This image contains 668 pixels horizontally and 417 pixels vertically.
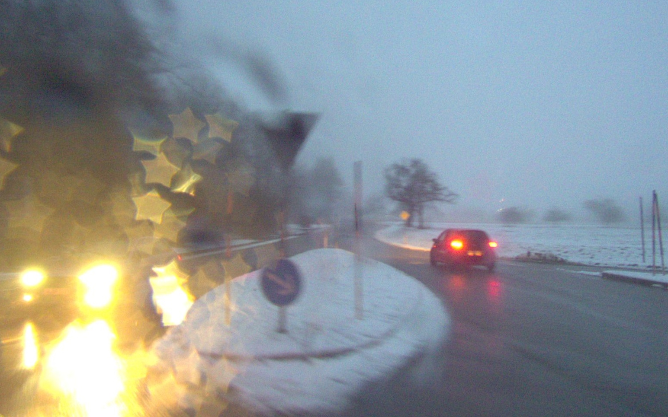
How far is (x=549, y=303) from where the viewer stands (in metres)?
8.65

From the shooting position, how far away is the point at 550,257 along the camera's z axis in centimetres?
1971

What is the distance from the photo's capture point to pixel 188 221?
38069 mm

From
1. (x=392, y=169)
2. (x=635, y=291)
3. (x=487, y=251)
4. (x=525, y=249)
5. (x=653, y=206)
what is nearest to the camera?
(x=635, y=291)

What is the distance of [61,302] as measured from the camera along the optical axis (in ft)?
26.7

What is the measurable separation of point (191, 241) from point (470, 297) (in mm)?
34428

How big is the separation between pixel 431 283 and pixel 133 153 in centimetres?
2429

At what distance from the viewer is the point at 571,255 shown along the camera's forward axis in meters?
22.4

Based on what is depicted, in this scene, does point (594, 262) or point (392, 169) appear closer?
point (594, 262)

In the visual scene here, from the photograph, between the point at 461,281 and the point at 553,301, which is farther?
the point at 461,281

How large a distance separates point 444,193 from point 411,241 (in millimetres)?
19010

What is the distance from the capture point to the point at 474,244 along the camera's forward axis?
45.1 feet

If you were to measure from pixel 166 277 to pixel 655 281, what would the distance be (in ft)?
40.5

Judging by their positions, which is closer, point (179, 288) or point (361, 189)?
point (361, 189)

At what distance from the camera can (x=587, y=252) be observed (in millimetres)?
21945

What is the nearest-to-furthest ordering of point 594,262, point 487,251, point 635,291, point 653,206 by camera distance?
point 635,291 < point 653,206 < point 487,251 < point 594,262

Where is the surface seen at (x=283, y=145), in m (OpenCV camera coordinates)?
(-6.77, -8.19, 58.62)

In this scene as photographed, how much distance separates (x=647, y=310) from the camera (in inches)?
298

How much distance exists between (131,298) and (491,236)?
10.4m

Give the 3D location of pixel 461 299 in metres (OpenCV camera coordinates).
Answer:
(2.82, 1.95, 9.36)

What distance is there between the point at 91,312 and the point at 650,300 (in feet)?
36.7

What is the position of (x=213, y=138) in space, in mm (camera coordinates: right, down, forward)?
(-12568, -7041, 45827)

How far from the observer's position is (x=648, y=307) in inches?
318
